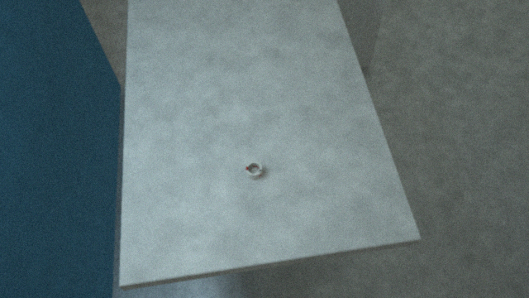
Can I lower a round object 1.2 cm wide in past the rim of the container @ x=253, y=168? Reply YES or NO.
YES.
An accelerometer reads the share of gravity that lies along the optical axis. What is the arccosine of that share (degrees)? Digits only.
32
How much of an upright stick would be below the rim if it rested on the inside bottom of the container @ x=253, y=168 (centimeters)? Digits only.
1.9
